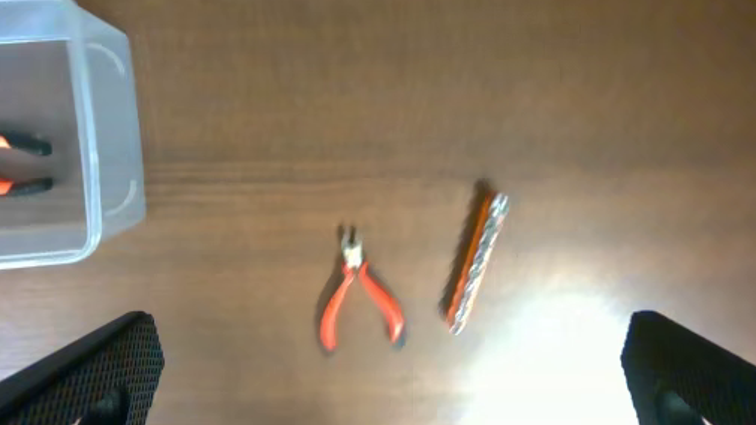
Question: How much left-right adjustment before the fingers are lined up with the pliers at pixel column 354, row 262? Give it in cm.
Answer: left by 2.8 centimetres

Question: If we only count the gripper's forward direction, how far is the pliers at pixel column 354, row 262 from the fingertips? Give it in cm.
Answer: approximately 26.9 centimetres

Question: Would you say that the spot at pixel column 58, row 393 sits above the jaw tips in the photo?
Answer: no

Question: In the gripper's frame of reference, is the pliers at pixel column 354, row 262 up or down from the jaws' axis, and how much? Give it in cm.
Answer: down by 18.2 centimetres

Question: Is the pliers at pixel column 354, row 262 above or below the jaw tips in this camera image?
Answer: above

